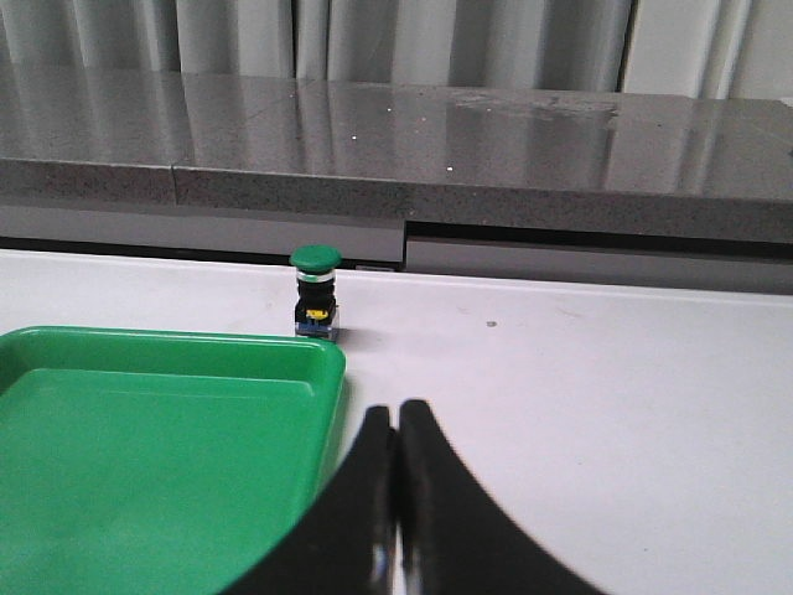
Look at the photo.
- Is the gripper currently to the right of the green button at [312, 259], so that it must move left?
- yep
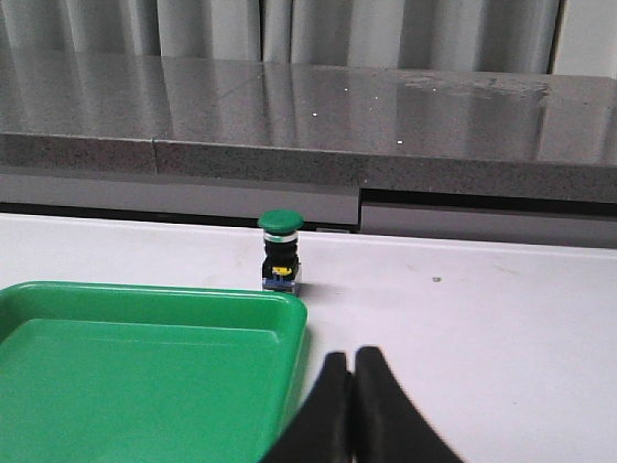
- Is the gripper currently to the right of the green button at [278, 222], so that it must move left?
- yep
